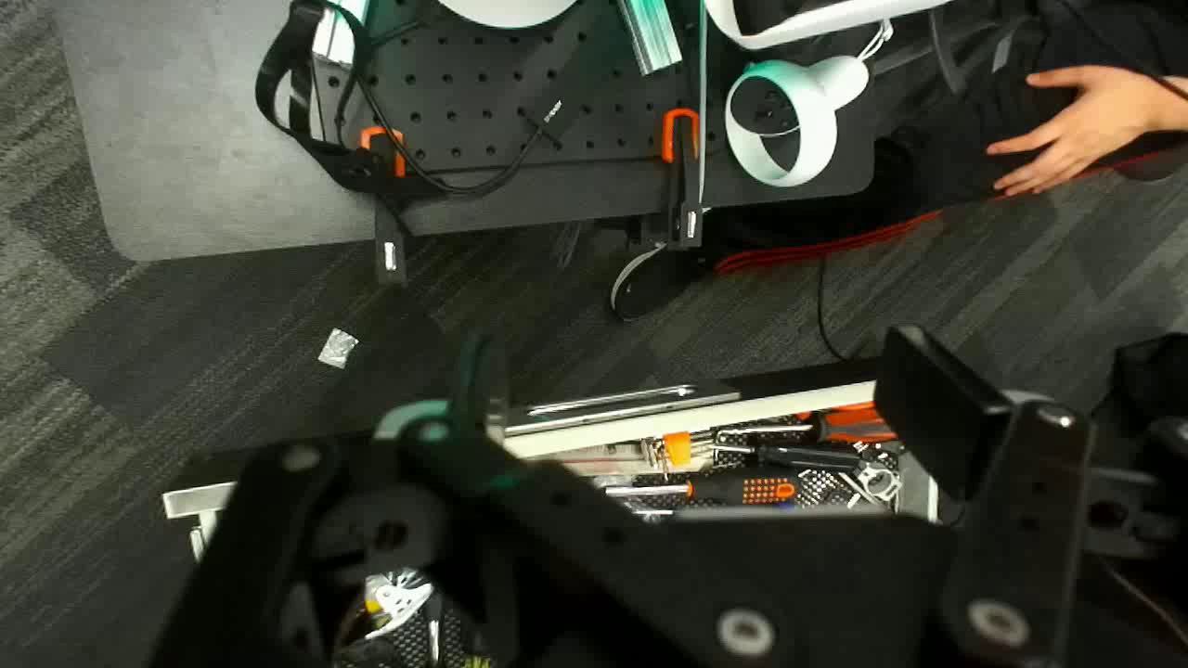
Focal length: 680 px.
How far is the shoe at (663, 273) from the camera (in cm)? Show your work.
Real span ≈ 21.9 cm
Edges: (609, 303), (699, 254)
Apparent span = √((699 - 609)² + (303 - 254)²) = 102 px
Distance = focal length · real span / apparent span = 680 · 21.9 / 102 = 146.0 cm
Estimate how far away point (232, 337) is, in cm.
123.6
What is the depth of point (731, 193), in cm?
61.5
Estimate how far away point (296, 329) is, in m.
1.261
